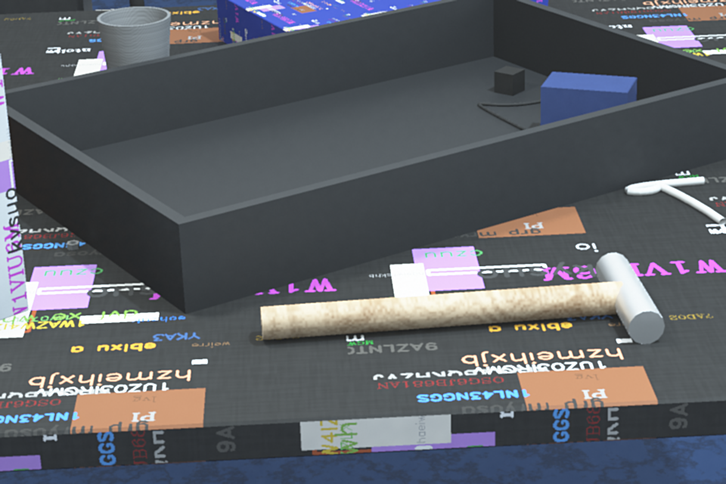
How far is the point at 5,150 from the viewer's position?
136.4 cm

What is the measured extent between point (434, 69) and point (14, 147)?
0.516 meters

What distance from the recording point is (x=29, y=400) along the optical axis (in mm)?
1278

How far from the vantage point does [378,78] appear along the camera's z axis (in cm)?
192.0

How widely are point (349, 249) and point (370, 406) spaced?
0.244 meters

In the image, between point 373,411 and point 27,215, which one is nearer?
point 373,411

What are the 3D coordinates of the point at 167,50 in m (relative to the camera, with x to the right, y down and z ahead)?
(-0.194, -0.190, 1.800)

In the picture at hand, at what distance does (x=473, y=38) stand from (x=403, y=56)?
0.093 m

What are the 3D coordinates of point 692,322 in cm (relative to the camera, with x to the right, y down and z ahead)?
(24.7, 6.0, 136.1)

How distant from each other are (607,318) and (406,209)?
0.684 feet

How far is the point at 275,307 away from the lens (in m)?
1.348

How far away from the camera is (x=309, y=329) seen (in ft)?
4.412

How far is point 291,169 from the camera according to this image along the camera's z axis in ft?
5.533

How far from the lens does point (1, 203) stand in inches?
54.10

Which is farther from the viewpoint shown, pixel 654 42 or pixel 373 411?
pixel 654 42

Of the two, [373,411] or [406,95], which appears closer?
[373,411]

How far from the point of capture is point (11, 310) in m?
1.407
